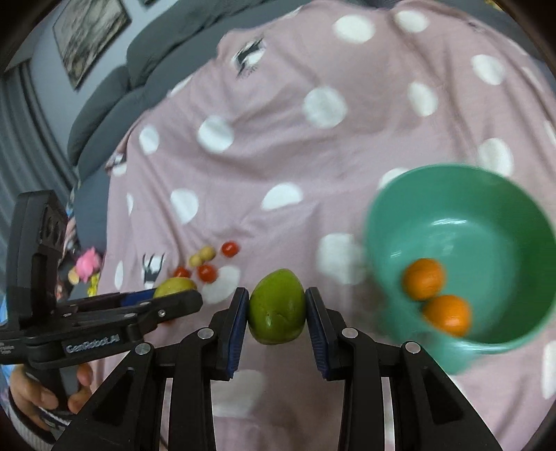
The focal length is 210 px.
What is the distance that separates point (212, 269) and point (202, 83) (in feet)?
1.182

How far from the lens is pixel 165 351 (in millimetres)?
68

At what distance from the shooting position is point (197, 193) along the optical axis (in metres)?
0.399

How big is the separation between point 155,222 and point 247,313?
14.94 inches

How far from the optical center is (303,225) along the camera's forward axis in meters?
0.306

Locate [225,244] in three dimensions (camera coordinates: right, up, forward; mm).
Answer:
(-87, -12, 353)

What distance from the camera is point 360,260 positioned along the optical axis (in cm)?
23.0

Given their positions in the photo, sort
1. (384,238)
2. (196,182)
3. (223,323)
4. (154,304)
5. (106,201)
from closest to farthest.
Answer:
(223,323) → (154,304) → (384,238) → (196,182) → (106,201)

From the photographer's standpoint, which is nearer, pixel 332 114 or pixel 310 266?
pixel 310 266

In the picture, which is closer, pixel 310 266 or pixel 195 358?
pixel 195 358

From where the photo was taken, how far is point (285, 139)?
0.337m

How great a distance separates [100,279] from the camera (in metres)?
0.438

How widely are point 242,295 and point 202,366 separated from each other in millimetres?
50

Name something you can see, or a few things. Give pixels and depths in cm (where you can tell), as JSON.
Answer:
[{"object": "green bowl", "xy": [504, 208]}, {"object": "green fruit", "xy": [277, 307], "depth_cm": 10.1}]

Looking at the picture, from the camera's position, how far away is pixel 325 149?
33.7cm

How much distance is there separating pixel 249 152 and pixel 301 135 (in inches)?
3.79

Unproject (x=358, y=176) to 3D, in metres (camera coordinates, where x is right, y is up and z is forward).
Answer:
(0.140, 0.106, 0.341)

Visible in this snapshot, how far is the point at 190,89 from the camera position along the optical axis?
33.4cm
